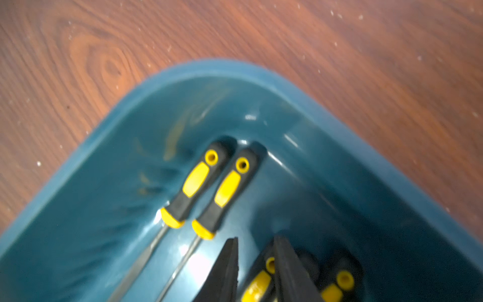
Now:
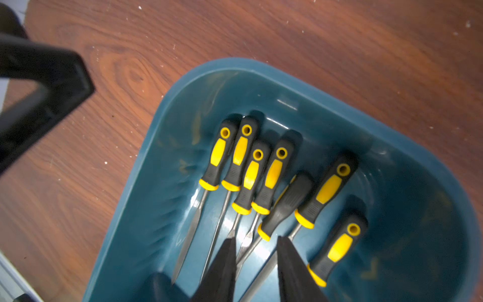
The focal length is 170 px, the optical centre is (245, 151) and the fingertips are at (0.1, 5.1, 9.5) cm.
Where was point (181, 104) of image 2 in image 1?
[158, 105]
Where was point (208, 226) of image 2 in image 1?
[158, 273]
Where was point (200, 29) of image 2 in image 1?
[204, 38]
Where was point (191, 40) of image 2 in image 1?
[191, 46]
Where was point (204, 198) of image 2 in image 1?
[160, 235]
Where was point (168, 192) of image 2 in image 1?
[112, 215]
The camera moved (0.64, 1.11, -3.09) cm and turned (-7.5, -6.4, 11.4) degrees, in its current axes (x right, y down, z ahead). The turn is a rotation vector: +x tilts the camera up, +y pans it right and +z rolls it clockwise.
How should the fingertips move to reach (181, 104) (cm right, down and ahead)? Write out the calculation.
Same point in image 1: (158, 105)
Lens distortion: small
With the camera's turn undone = (158, 105) rotated by (7.5, 6.4, -11.4) degrees = (169, 100)
Disparity in x = 169 - 181 = -12 px
Pixels from centre = 169 - 245 = -76 px
Depth = (focal length * move right - pixels from centre * move ahead) / disparity = (170 * 0.64 - (-76) * (-3.09)) / (-12) = (108.8 - 234.84) / (-12) = -126.04 / (-12) = 10.5 cm
Right of the camera ~ -4.0 cm
Down from the camera ~ -2.7 cm
From the fingertips = (right, down, depth) - fingertips = (-4.0, -2.7, 10.5) - (0.1, 5.1, 9.5) = (-4.1, -7.8, 1.0) cm
Is that point where the fingertips would close? no
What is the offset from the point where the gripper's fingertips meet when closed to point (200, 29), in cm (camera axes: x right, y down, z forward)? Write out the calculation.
Same point in image 1: (204, 38)
Lens distortion: small, but non-square pixels can throw off triangulation
Estimated depth ~ 16.6 cm
Right of the camera ~ -4.5 cm
Down from the camera ~ -11.2 cm
From the fingertips = (right, down, depth) - fingertips = (-4.5, -11.2, 16.6) - (0.1, 5.1, 9.5) = (-4.6, -16.3, 7.1) cm
Is that point where the fingertips would close? no
